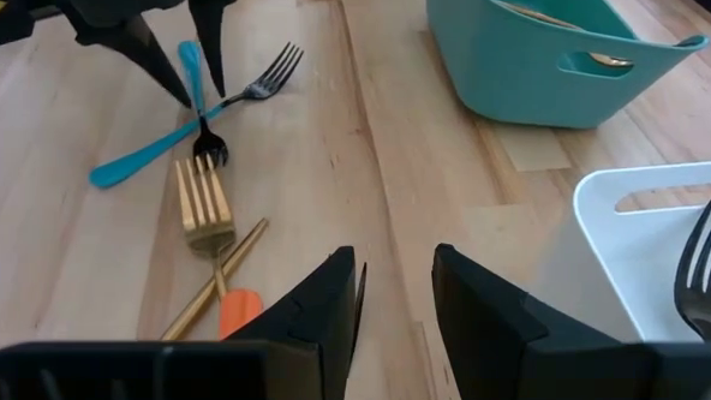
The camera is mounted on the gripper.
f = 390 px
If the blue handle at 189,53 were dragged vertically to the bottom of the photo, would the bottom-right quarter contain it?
no
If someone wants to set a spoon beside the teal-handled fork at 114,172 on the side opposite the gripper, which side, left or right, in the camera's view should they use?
left
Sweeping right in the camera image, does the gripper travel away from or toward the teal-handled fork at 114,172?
away from
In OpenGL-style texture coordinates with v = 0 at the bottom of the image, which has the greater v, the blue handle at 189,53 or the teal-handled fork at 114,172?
the blue handle
